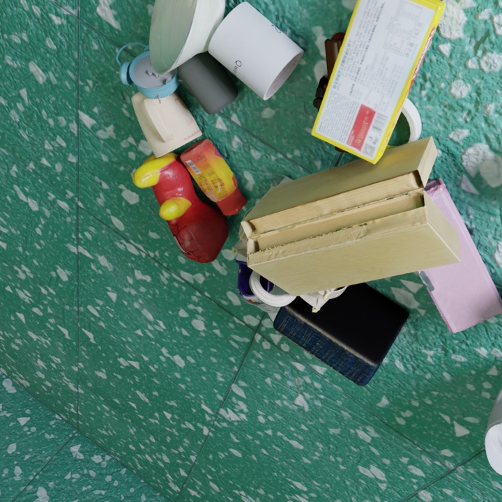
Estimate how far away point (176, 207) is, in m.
1.089
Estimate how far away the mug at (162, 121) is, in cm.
102.5
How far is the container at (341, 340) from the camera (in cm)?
107.4
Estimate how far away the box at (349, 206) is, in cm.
83.1
